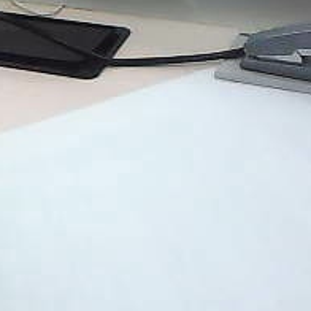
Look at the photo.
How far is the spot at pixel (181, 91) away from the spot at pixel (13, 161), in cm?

Approximately 16.5 centimeters.

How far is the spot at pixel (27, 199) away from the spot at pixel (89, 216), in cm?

Approximately 4.6 centimeters.

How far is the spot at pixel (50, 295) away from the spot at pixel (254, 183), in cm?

Approximately 16.9 centimeters.

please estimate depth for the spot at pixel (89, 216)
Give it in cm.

46.7 centimeters, roughly.

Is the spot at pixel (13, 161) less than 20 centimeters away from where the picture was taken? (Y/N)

N

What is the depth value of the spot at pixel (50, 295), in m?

The depth is 0.408 meters.

